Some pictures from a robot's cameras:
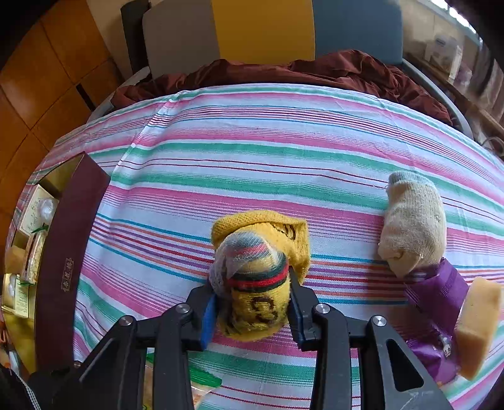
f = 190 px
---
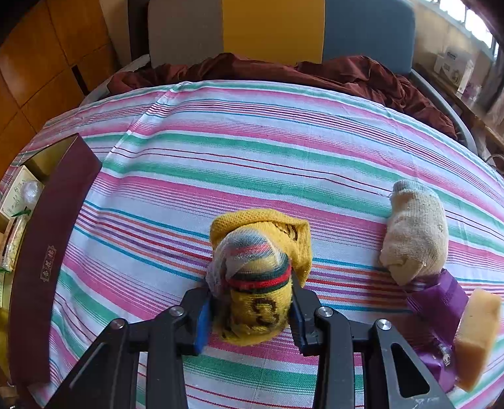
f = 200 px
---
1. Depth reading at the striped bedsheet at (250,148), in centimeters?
~18.5 centimetres
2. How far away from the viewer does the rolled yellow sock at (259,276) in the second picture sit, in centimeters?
~7.9 centimetres
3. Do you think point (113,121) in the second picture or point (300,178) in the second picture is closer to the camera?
point (300,178) in the second picture
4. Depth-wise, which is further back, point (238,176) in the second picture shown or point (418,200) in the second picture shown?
point (238,176) in the second picture shown
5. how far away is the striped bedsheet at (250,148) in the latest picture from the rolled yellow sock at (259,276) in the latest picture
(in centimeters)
~13.5 centimetres
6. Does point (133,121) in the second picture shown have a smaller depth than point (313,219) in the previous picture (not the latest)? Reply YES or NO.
NO
